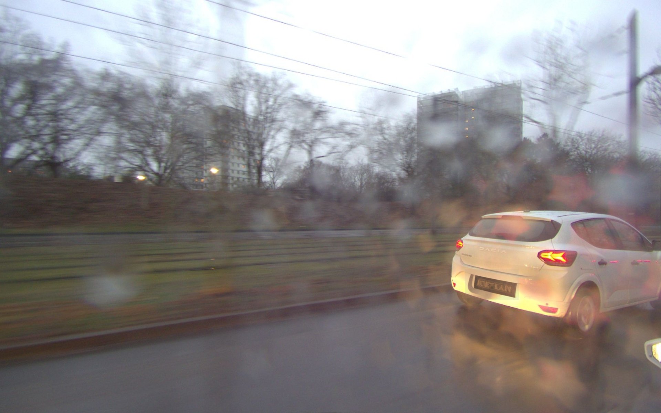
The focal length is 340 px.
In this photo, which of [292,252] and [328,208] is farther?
[328,208]

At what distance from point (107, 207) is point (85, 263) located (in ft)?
54.7

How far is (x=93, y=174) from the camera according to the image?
83.1 feet

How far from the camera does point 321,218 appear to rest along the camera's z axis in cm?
2850

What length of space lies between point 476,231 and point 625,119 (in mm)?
12755

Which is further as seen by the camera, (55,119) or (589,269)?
(55,119)

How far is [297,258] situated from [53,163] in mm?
26843

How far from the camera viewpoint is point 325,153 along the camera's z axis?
96.6 feet

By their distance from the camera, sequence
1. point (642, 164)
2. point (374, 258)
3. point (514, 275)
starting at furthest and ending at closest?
1. point (642, 164)
2. point (374, 258)
3. point (514, 275)

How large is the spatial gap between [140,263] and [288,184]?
23.5 m

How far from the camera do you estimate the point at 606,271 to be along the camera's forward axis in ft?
14.3

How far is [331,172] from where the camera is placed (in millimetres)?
29527

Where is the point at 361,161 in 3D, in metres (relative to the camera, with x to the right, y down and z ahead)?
(3.39, -5.37, 40.05)

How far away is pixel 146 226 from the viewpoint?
68.5 feet

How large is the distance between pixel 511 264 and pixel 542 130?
863cm

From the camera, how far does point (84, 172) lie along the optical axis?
2572cm

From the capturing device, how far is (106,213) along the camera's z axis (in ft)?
69.8

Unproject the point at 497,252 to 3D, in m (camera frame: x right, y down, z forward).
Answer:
(1.89, 0.48, 3.88)

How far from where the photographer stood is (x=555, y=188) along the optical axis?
33.9 feet

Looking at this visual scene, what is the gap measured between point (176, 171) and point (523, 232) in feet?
103

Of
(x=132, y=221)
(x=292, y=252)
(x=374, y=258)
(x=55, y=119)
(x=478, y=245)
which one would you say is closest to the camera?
(x=478, y=245)

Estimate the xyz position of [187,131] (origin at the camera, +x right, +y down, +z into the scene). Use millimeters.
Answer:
(-13852, -7111, 32219)

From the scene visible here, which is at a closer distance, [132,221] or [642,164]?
[132,221]
